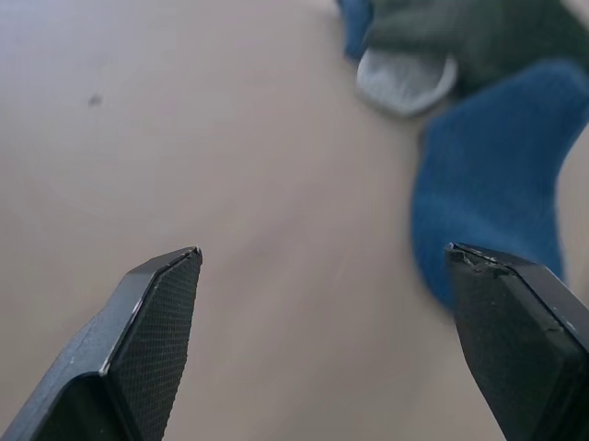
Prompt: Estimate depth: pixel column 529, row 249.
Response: 19.9cm.

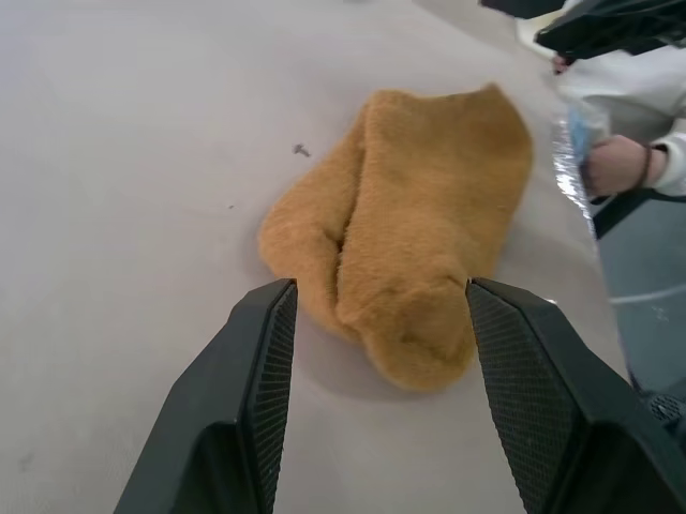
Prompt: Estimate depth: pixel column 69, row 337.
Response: 11.2cm.

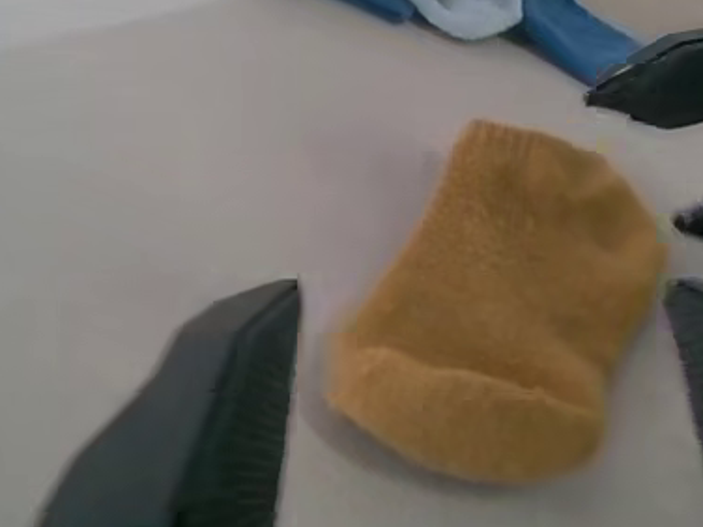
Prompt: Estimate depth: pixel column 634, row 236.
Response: 24.5cm.

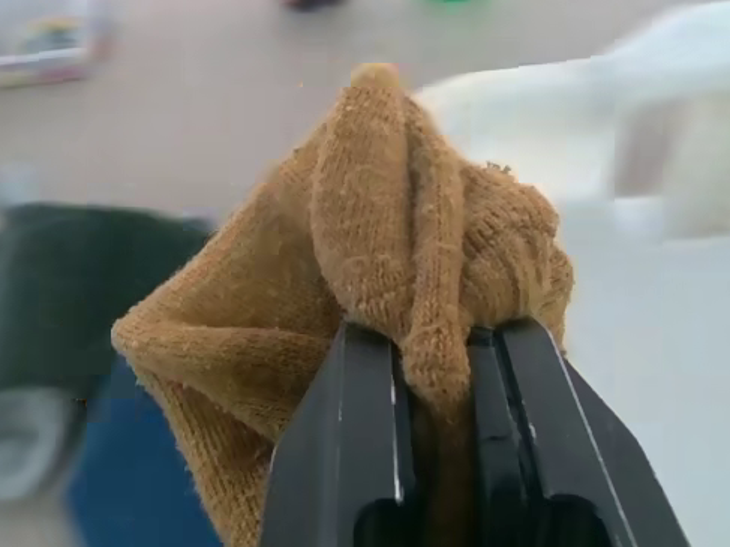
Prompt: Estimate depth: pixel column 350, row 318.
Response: 8.0cm.

